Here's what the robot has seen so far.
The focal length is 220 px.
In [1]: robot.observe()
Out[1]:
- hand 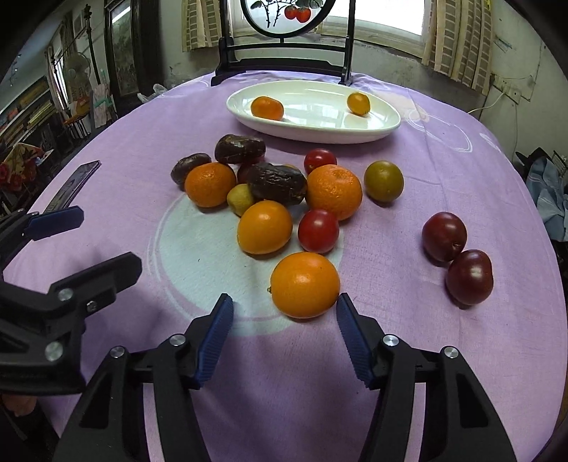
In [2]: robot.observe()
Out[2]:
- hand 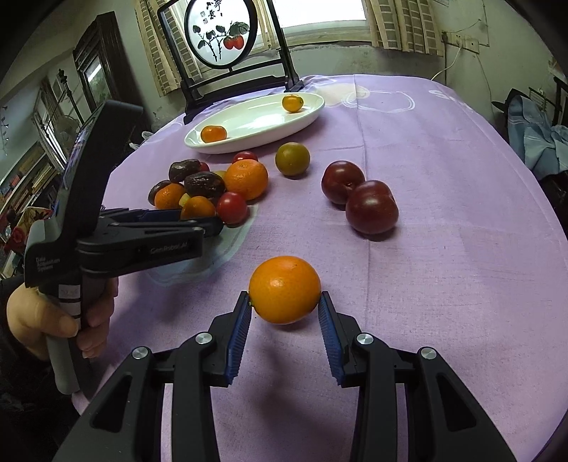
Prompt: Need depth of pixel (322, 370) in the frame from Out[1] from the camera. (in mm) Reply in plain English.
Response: The depth at pixel (322, 370) in the frame from Out[1] is 109 millimeters.

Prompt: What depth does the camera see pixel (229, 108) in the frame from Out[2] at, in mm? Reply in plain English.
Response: In camera coordinates, pixel (229, 108) in the frame from Out[2] has a depth of 418 millimeters.

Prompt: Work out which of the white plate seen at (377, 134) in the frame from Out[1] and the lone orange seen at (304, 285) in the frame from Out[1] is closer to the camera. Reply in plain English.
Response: The nearer to the camera, of the white plate seen at (377, 134) in the frame from Out[1] and the lone orange seen at (304, 285) in the frame from Out[1], is the lone orange.

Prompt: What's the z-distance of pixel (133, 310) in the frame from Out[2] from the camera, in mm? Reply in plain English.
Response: The picture puts pixel (133, 310) in the frame from Out[2] at a depth of 167 millimeters.

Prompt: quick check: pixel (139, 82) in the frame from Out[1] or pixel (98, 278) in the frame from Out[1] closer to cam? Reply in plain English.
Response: Of pixel (139, 82) in the frame from Out[1] and pixel (98, 278) in the frame from Out[1], the one in front from the camera's view is pixel (98, 278) in the frame from Out[1].

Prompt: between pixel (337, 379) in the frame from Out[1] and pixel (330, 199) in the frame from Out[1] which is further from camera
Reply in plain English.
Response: Depth comparison of pixel (337, 379) in the frame from Out[1] and pixel (330, 199) in the frame from Out[1]: the farther is pixel (330, 199) in the frame from Out[1].

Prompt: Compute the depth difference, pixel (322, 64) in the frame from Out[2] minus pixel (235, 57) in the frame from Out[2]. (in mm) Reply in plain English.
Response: The front-to-back separation from pixel (235, 57) in the frame from Out[2] back to pixel (322, 64) in the frame from Out[2] is 424 millimeters.

